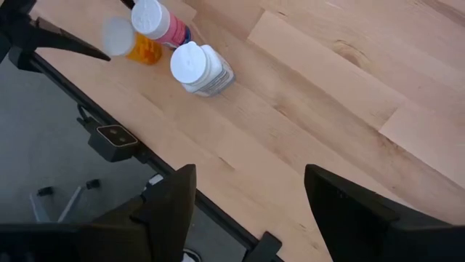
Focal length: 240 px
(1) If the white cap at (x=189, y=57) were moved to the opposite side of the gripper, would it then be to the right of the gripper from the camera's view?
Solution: Yes
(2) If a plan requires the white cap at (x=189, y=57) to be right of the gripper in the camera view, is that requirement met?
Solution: No
